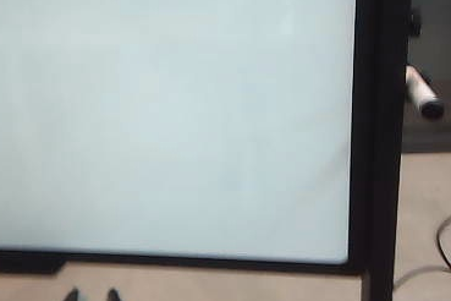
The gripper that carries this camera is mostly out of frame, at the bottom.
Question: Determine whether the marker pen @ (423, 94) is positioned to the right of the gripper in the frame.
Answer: yes

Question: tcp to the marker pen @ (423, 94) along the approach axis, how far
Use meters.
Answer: 0.287

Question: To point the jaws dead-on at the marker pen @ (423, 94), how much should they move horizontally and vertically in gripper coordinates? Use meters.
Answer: 0.207 to the right / 0.141 down

